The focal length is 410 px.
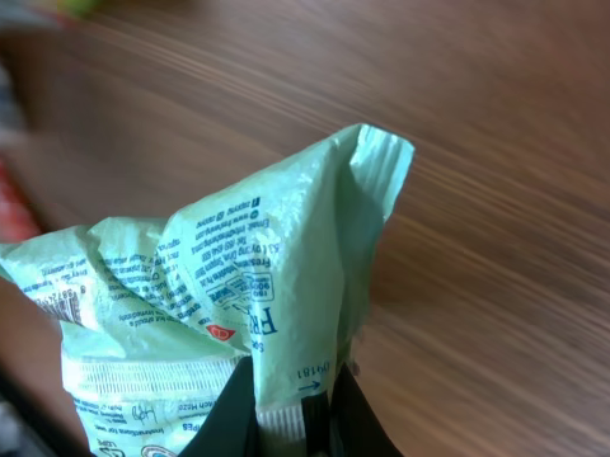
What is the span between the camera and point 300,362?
0.069 meters

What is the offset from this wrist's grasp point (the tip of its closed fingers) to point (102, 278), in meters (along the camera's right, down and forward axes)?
(-0.046, -0.023, 0.001)

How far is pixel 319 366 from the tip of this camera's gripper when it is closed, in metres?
0.027

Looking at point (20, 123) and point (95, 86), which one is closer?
point (95, 86)

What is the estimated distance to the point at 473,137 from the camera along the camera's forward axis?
0.367ft

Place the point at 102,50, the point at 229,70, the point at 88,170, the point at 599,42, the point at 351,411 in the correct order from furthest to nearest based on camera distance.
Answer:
the point at 88,170 > the point at 102,50 > the point at 229,70 > the point at 599,42 > the point at 351,411

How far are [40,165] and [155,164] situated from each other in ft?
0.277

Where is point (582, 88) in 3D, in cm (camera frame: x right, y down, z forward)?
(6.6, -3.3, 9.8)

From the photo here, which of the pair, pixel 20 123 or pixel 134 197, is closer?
pixel 134 197

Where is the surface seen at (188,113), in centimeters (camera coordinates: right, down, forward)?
(-4.4, -4.3, 15.4)

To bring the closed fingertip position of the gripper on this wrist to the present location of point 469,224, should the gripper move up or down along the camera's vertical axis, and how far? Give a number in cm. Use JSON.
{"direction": "up", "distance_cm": 3.6}

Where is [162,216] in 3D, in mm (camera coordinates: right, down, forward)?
(-61, -5, 176)

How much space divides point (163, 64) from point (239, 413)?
0.135 m

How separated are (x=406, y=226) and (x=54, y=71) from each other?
0.562 ft

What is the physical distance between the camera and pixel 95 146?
0.184 meters

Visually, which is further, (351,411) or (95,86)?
(95,86)

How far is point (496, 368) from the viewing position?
12.6cm

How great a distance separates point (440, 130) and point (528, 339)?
2.57 inches

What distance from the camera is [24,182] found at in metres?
0.220

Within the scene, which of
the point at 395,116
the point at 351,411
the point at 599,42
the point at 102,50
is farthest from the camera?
the point at 102,50

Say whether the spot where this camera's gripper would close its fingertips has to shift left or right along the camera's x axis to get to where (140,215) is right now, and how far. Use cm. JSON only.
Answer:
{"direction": "left", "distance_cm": 7.1}

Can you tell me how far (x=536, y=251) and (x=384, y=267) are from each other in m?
0.044

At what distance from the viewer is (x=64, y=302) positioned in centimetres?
9.9

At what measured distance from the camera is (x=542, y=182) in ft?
0.351

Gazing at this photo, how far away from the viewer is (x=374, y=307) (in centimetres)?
14.0

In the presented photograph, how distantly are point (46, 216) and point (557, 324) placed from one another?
0.774 feet

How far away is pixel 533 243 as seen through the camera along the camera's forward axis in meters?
0.112
